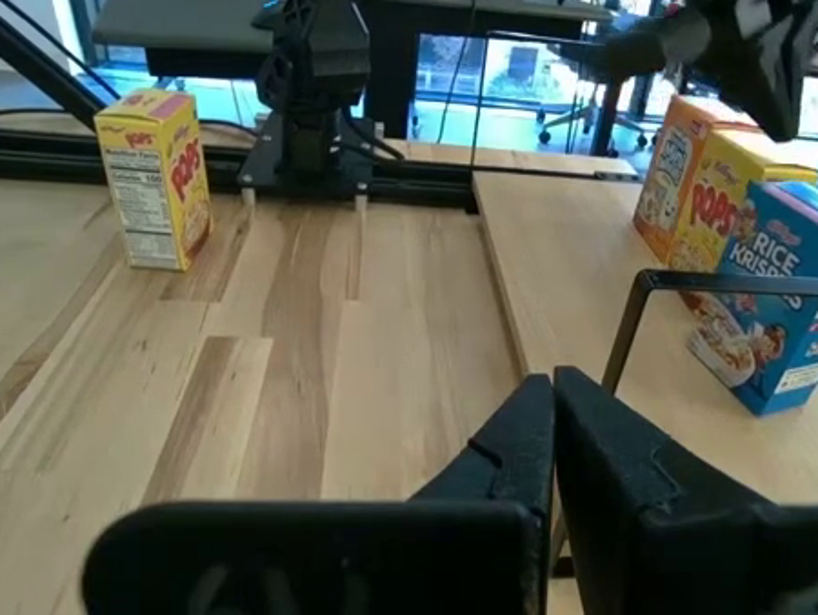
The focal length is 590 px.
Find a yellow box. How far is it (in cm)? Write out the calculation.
Location: (148, 126)
Endpoints: (140, 90), (173, 269)
Span in pixels = √((173 - 140)² + (269 - 90)²) = 182 px
Physical span ≈ 13.5 cm
Depth = focal length · physical span / span in pixels = 590 · 13.5 / 182 = 43.8 cm
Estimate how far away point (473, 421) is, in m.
0.381
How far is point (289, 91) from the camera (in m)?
0.527
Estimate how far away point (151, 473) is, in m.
0.313
